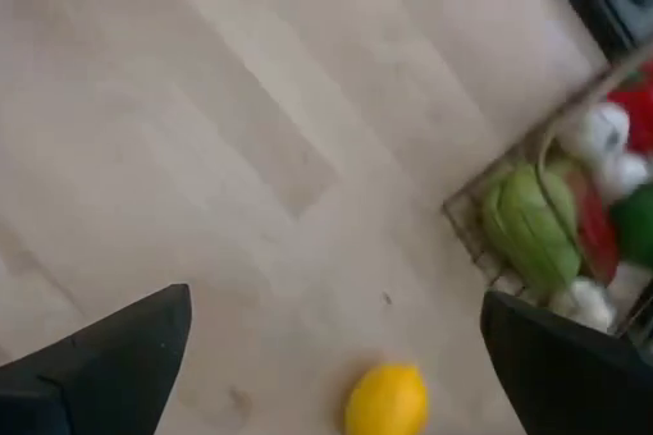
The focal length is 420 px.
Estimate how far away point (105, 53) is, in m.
0.271
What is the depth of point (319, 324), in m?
0.306
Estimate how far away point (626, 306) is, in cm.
38.5
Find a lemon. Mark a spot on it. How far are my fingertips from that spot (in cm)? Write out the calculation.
Where the fingertips would meet: at (342, 302), depth ≈ 10.9 cm
Lemon: at (386, 408), depth ≈ 27.5 cm
Forward = object depth - fingertip depth = 27.5 - 10.9 = 16.6 cm
Right of the fingertips ≈ 4.5 cm
Down from the fingertips ≈ 9.9 cm
Total distance = √(forward² + right² + down²) = √(16.6² + 4.5² + 9.9²) = 19.8 cm
